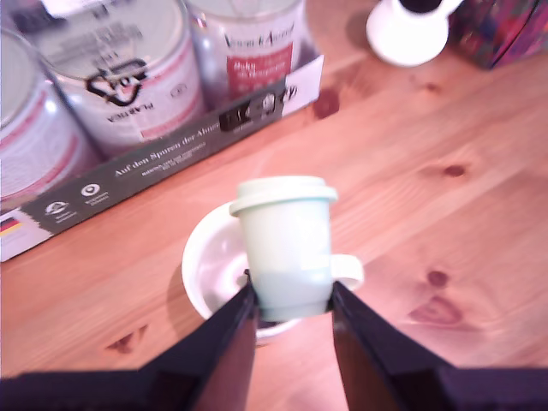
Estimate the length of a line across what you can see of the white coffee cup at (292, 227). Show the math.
Real size: about 4.3 cm
Opposite edges: (277, 176), (318, 313)
Apparent size = sqrt((318 - 277)^2 + (313 - 176)^2) = 143 px
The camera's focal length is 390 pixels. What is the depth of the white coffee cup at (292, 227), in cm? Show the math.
Depth = focal length * real size / apparent size = 390 * 4.3 / 143 = 11.7 cm
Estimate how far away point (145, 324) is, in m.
0.281
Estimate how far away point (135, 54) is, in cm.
24.2
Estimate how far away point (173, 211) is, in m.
0.323
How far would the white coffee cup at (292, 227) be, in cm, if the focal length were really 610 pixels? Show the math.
Depth = focal length * real size / apparent size = 610 * 4.3 / 143 = 18.3 cm
